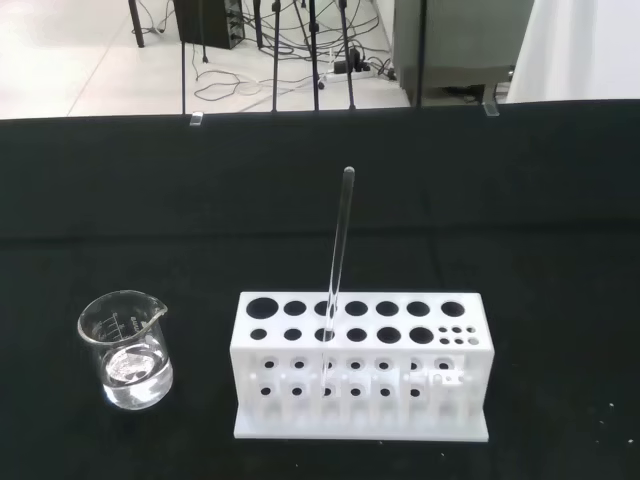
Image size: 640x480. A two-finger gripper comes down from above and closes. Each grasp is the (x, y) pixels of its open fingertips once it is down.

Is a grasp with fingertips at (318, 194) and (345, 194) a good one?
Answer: No

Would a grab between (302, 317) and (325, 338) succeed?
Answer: No

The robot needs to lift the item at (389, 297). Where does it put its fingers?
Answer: [[357, 219], [358, 190]]

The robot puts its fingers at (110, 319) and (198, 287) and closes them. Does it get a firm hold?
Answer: No

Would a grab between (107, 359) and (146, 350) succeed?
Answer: No

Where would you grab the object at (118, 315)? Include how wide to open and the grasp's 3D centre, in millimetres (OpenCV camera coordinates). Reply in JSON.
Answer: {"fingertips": [[78, 353], [176, 318]], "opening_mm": 90, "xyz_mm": [-181, 88, 571]}

